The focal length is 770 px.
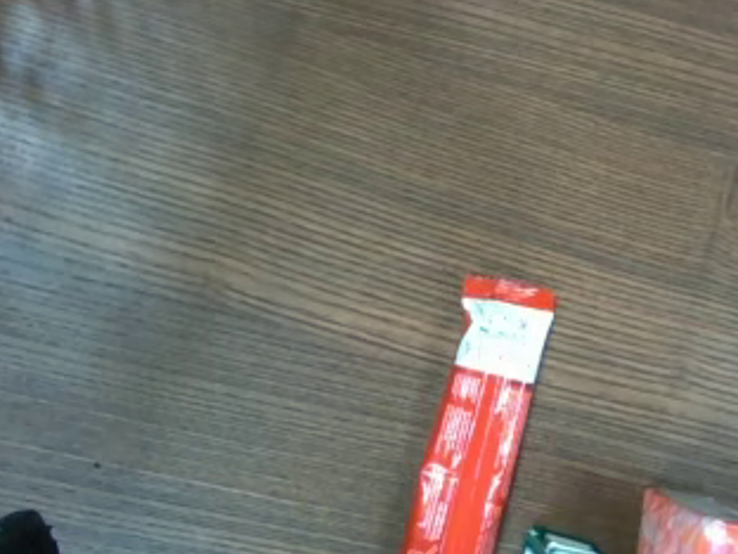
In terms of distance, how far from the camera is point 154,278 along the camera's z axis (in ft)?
0.839

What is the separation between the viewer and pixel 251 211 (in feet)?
0.849

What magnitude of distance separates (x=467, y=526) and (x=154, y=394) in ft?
0.355

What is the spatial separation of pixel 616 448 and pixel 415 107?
0.446ft

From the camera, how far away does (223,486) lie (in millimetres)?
251

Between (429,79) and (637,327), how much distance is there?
0.113m

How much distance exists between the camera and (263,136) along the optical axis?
26.1 centimetres

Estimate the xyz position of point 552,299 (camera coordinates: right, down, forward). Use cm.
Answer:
(6.2, 0.8, 25.4)

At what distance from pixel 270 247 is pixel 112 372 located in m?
0.064

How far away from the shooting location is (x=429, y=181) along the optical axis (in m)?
0.262

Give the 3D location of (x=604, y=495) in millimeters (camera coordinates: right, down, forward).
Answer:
(81, 75, 255)

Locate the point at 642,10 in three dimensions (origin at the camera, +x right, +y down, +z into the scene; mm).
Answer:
(100, -97, 272)

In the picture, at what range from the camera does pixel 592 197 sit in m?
0.264

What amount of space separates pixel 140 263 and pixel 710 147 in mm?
202

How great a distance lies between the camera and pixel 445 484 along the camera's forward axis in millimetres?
244

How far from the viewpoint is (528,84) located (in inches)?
10.51

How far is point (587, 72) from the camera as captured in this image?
0.269 meters

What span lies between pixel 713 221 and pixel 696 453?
83mm
